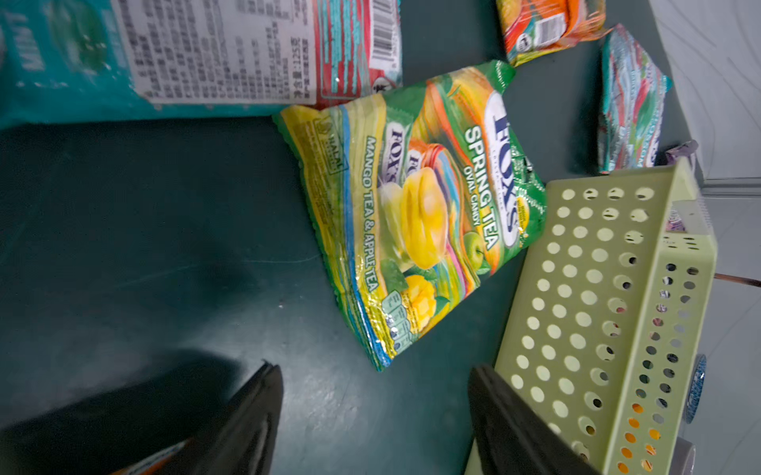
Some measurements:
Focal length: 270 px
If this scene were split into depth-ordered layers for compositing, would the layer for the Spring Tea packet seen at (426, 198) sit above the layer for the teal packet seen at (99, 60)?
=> no
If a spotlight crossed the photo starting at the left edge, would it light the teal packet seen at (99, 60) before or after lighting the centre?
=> before
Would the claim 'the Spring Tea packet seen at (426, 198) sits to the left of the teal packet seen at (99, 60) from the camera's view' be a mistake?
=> yes
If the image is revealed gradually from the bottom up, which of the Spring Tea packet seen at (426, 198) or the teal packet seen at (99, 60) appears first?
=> the Spring Tea packet
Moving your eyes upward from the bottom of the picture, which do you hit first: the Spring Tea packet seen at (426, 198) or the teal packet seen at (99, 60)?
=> the Spring Tea packet
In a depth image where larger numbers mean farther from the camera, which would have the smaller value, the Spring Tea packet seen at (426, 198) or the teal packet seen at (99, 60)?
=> the teal packet
